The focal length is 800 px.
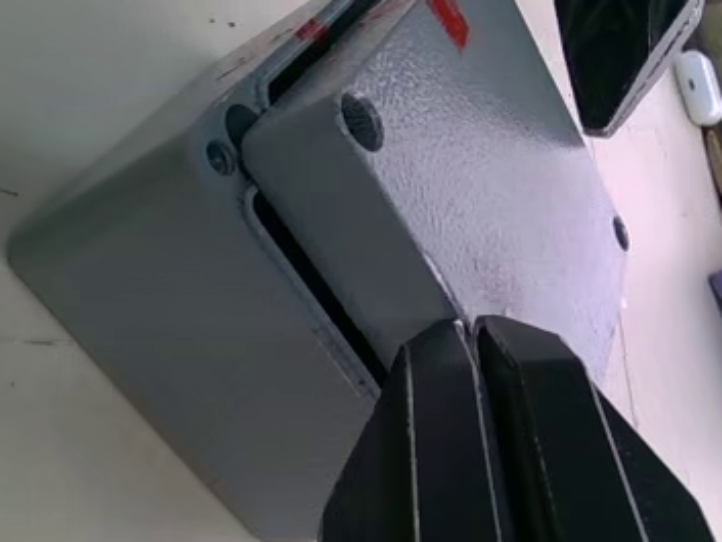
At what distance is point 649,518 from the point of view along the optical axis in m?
0.06

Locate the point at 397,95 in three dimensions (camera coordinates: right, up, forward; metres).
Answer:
(0.005, 0.023, 0.107)

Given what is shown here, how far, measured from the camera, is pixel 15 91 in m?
0.12

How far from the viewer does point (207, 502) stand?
0.429 feet

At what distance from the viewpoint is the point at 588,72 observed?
0.518ft

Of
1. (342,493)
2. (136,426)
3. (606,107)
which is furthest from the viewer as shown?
(606,107)

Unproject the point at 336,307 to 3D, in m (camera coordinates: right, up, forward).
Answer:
(-0.003, -0.005, 0.105)

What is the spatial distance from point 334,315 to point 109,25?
0.07 metres

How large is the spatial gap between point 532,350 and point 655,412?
276mm

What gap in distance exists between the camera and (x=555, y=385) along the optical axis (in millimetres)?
81

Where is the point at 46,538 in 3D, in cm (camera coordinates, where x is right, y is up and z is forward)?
(-4.3, -3.7, 10.7)

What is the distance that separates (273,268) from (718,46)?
0.61m

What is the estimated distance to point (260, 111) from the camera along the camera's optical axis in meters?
0.10

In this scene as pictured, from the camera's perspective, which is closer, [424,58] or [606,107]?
[424,58]

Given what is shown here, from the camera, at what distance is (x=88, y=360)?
0.395ft

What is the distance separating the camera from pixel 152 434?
0.13 m

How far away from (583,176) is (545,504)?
106mm

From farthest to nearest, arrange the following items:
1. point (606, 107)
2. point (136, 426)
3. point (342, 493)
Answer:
point (606, 107) > point (136, 426) > point (342, 493)

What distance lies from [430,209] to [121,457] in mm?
60

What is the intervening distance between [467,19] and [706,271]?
416 millimetres

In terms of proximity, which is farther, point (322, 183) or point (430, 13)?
point (430, 13)

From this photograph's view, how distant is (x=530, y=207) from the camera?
134 mm
